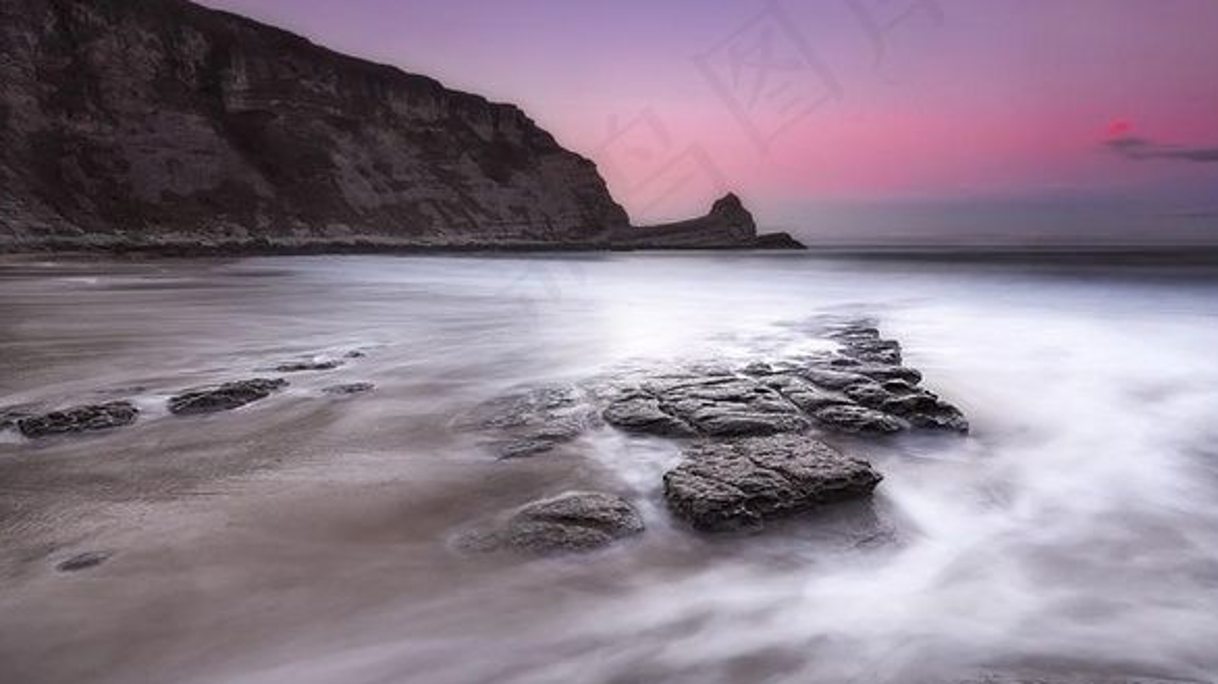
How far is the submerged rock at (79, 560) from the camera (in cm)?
274.2
